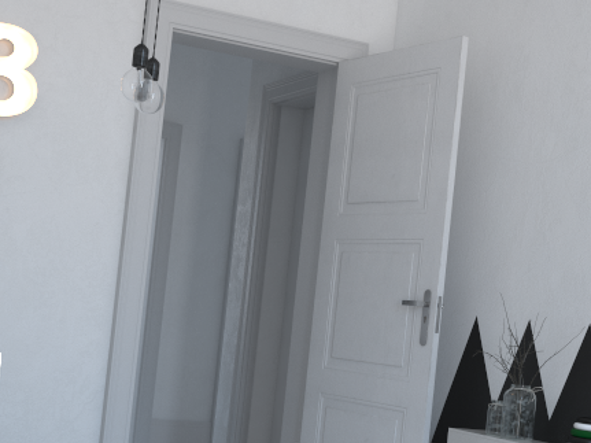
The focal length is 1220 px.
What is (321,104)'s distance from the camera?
5.36 metres

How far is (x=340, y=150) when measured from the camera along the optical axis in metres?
5.11

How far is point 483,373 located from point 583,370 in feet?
1.79

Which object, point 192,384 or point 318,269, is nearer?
point 318,269

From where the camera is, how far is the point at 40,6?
15.4ft

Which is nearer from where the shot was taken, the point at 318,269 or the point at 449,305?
the point at 449,305

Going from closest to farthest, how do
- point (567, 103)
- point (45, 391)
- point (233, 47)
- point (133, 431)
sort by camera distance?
point (567, 103), point (45, 391), point (233, 47), point (133, 431)

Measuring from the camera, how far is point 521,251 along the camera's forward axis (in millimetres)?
4390

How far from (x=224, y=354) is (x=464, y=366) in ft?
7.35

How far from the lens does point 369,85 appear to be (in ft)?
16.5

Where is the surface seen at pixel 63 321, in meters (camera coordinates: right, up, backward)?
(-0.90, -0.39, -4.69)

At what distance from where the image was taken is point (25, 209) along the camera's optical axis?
4.63 m

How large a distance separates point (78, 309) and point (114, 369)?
0.27 m

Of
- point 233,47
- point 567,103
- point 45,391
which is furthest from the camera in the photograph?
point 233,47

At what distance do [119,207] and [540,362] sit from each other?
174 cm

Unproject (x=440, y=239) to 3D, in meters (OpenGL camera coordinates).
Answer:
(0.53, -0.07, -4.51)

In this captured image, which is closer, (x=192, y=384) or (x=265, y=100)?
(x=265, y=100)

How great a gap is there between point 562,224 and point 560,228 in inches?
0.7

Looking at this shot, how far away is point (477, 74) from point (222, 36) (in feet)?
3.41

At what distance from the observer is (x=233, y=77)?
27.4 ft

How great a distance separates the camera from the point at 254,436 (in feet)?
20.4

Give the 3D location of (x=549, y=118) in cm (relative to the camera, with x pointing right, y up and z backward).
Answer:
(89, 36, -436)

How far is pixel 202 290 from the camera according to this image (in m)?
8.19
